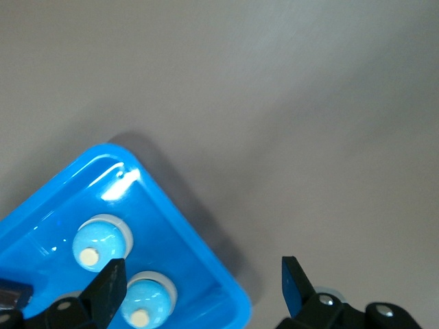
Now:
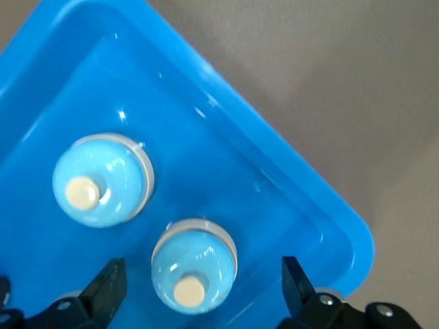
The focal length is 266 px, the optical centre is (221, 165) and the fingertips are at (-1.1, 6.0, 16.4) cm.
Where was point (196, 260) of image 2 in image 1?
[147, 300]
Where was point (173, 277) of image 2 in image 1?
[133, 308]
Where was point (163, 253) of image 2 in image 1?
[131, 290]
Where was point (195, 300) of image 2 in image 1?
[141, 324]
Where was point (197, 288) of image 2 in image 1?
[143, 317]
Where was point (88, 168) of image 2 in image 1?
[94, 241]
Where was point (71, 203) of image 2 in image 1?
[82, 261]
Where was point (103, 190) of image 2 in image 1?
[101, 255]
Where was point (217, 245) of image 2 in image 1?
[161, 291]
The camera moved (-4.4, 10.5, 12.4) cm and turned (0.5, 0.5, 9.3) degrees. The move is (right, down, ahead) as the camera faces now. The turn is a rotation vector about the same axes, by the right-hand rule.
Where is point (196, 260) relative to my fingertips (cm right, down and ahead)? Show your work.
In image 1: (147, 300)
Lens distortion: small
Corrected for the turn = (147, 300) rotated by (-0.5, -0.5, -9.3) degrees = (167, 314)
Disparity in y = 314 - 260 = 54 px
Pixels from centre = 314 - 165 = 149 px
Depth = (focal length * move down - pixels from centre * move ahead) / disparity = (266 * 10.5 - 149 * 12.4) / 54 = (2793 - 1847.6) / 54 = 945.4 / 54 = 17.5 cm
Right of the camera = (x - centre x) * depth / focal length = (196 - 221) * 17.5 / 266 = -1.6 cm
Down from the camera = (y - centre y) * depth / focal length = (260 - 165) * 17.5 / 266 = 6.2 cm
Offset = (right, down, depth) - fingertips = (-1.6, 6.2, 17.5) - (-1.1, 6.0, 16.4) = (-0.5, 0.2, 1.1) cm
Is that point where the fingertips would close? maybe
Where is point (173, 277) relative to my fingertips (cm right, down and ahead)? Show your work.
In image 1: (133, 308)
Lens distortion: small
Corrected for the turn = (133, 308) rotated by (-0.5, -0.5, -9.3) degrees = (155, 324)
Disparity in y = 324 - 277 = 47 px
Pixels from centre = 324 - 165 = 159 px
Depth = (focal length * move down - pixels from centre * move ahead) / disparity = (266 * 10.5 - 159 * 12.4) / 47 = (2793 - 1971.6) / 47 = 821.4 / 47 = 17.5 cm
Right of the camera = (x - centre x) * depth / focal length = (173 - 221) * 17.5 / 266 = -3.2 cm
Down from the camera = (y - centre y) * depth / focal length = (277 - 165) * 17.5 / 266 = 7.4 cm
Offset = (right, down, depth) - fingertips = (-3.2, 7.4, 17.5) - (-1.1, 6.0, 16.4) = (-2.1, 1.4, 1.1) cm
Is that point where the fingertips would close? maybe
